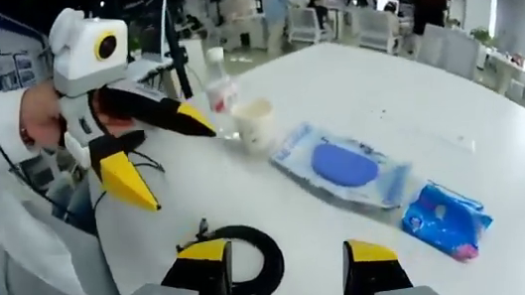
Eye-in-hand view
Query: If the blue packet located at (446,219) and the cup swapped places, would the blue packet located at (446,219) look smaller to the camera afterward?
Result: yes
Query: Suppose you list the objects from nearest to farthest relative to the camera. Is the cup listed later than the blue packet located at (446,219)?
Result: yes
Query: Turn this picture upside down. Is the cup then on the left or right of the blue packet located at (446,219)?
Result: right
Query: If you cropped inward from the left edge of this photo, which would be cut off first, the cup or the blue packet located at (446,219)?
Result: the cup
